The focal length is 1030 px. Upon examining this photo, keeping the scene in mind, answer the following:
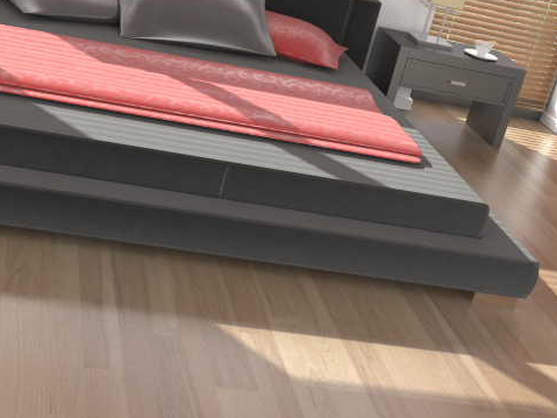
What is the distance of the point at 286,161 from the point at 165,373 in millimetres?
1067

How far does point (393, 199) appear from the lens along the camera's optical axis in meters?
3.47

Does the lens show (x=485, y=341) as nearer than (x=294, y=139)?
Yes

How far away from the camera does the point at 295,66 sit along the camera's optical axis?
4.77 metres

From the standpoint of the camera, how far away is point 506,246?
3577 mm

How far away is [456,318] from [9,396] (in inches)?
62.5

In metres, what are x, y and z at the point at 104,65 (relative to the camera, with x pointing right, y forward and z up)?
(-0.64, 3.82, 0.52)

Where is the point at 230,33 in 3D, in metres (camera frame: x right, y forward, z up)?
(-0.21, 4.65, 0.78)

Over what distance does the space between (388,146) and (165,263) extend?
3.35 feet

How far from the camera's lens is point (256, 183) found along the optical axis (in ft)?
11.0

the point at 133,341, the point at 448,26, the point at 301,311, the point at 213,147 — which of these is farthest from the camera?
the point at 448,26

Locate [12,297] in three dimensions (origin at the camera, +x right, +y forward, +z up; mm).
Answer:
(-729, 2787, -241)

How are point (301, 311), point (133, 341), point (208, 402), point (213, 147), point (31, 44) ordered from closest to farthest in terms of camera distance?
point (208, 402), point (133, 341), point (301, 311), point (213, 147), point (31, 44)

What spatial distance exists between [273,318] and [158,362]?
1.65 ft

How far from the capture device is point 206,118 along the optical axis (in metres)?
3.59

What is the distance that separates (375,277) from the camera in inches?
134

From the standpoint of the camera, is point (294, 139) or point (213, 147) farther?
point (294, 139)

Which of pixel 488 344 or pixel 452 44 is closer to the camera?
pixel 488 344

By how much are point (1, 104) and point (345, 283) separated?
49.5 inches

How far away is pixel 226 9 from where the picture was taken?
4.69 meters

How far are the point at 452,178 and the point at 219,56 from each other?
136cm

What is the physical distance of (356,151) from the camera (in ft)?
12.1

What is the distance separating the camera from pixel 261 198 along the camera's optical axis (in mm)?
3370
